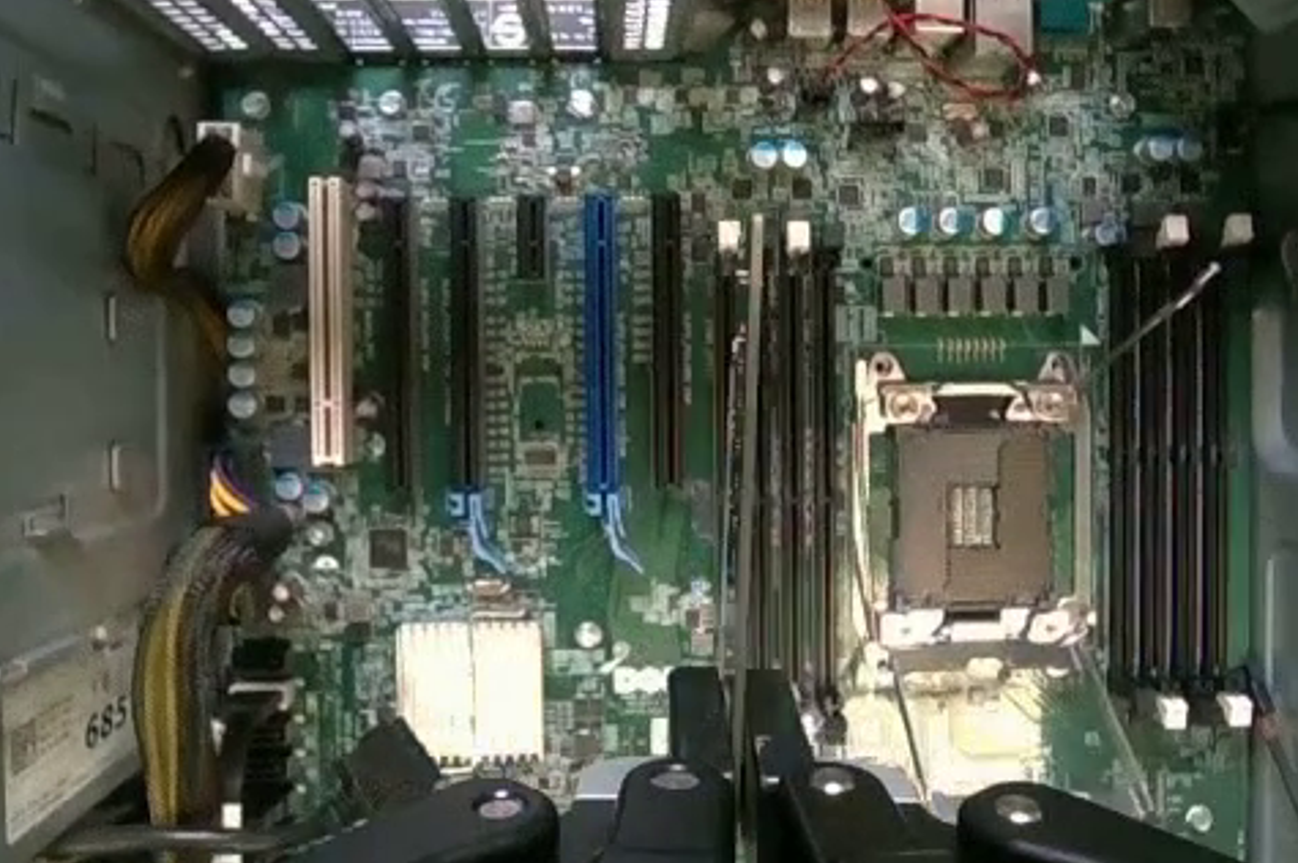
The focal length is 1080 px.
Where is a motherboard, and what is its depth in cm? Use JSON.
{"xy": [632, 372], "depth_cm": 33.6}
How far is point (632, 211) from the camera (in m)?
0.336
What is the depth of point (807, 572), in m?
0.337
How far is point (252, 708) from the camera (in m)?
0.316
